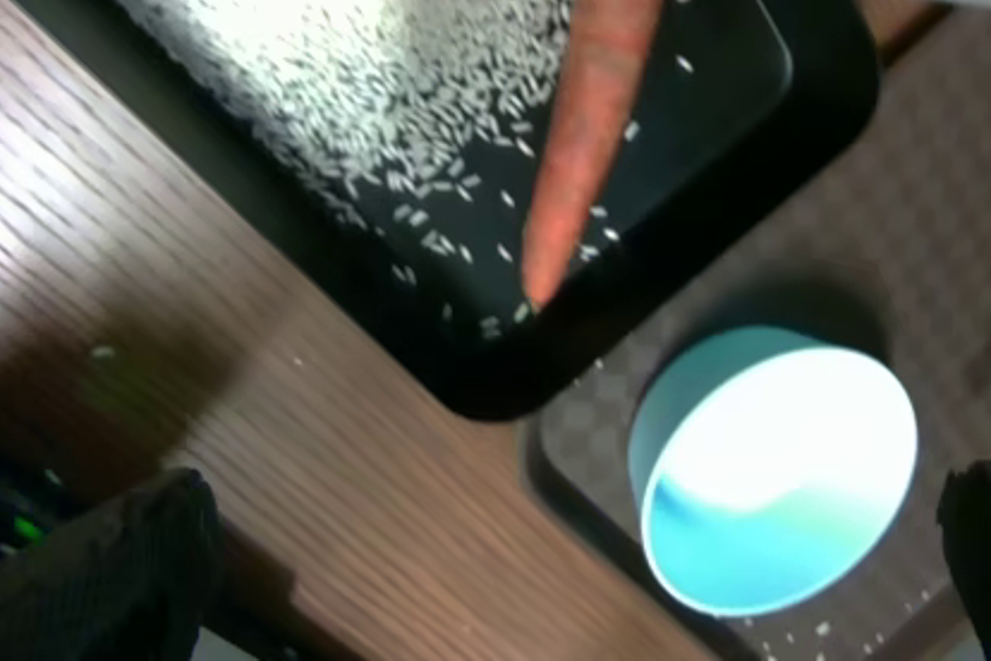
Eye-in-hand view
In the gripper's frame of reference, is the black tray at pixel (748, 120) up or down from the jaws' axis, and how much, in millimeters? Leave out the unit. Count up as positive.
-21
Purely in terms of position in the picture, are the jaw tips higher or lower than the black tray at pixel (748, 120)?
lower
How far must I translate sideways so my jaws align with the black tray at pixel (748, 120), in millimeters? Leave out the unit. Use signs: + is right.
+66
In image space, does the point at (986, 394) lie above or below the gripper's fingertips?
above
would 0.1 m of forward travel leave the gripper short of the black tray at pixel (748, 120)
yes
